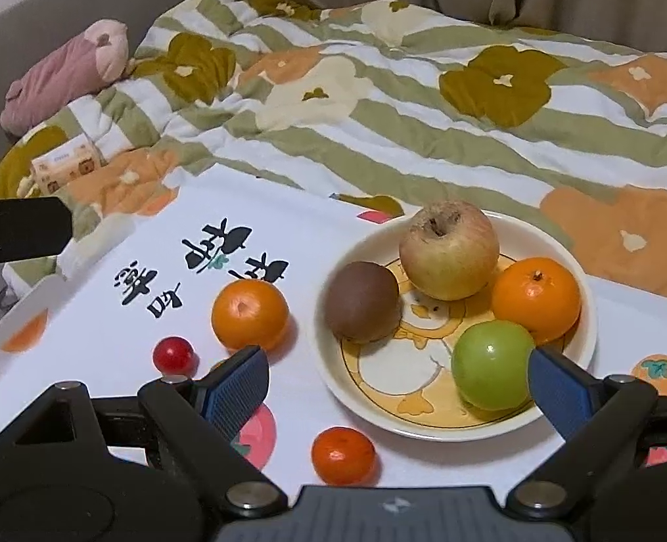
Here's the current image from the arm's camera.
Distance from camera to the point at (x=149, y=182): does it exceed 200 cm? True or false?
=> false
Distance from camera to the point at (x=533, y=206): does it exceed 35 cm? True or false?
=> true
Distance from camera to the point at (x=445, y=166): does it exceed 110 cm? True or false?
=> false
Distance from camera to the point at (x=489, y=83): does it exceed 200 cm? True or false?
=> false
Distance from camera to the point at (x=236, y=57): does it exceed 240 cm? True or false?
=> false
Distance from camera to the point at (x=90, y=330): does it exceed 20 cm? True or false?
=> true
